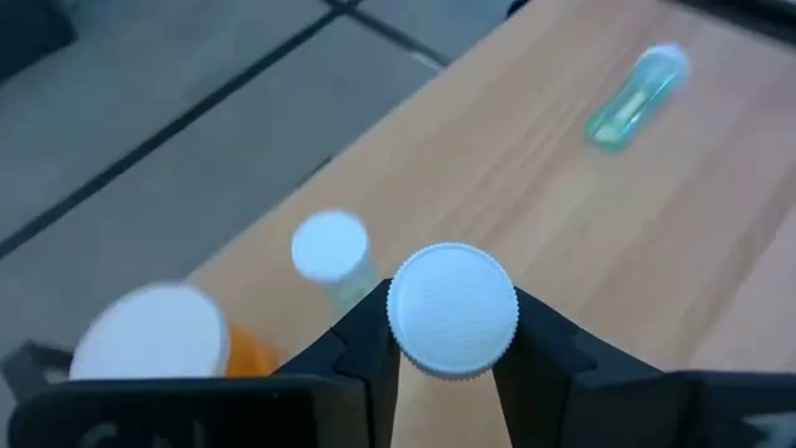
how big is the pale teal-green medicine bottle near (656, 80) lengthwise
6.9 cm
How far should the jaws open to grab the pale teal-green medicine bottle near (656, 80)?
2.5 cm
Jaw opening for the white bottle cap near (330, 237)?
2.6 cm
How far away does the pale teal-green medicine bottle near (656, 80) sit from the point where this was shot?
22.6 cm
